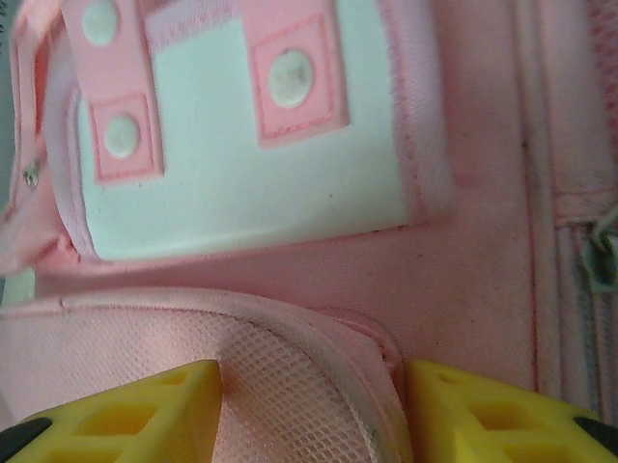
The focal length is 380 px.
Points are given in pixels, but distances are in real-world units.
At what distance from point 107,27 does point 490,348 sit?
139mm

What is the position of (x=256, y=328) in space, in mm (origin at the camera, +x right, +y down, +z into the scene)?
(-12, 21, 87)

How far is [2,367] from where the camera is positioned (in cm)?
13.7

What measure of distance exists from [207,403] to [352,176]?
6.1 centimetres

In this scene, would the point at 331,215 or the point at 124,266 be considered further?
the point at 124,266

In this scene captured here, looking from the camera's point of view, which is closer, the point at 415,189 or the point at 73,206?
the point at 415,189

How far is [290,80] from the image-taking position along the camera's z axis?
9.1 cm

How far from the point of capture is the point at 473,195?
93mm

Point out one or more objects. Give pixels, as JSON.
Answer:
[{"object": "pink mesh pocket", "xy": [309, 391]}]

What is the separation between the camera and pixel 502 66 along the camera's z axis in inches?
3.51

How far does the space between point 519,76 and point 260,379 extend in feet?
0.30

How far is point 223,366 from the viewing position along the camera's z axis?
0.300ft

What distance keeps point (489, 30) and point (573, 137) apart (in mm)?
32

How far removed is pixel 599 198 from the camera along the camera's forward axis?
0.274 ft

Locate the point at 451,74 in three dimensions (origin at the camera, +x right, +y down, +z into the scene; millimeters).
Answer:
(35, -39, 92)

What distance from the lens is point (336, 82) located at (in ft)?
0.28

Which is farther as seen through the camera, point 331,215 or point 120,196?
point 120,196

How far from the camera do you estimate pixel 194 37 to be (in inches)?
3.99
